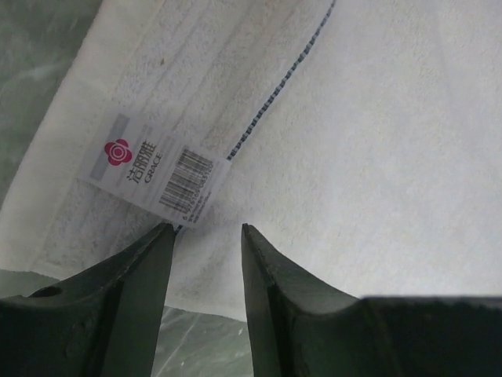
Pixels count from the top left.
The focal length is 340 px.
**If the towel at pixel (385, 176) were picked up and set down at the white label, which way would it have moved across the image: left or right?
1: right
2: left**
2

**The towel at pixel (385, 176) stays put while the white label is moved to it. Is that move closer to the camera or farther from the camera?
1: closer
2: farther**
2

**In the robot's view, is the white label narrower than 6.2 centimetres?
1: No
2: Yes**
2

